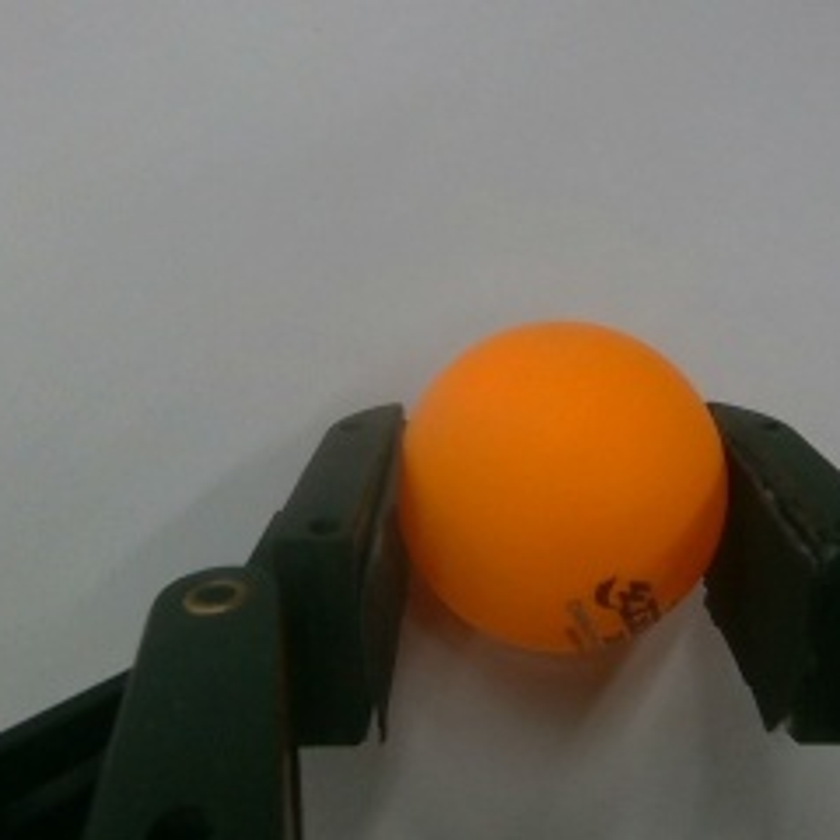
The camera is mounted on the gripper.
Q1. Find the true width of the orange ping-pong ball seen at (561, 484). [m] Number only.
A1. 0.033

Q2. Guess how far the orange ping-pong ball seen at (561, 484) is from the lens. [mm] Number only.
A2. 67

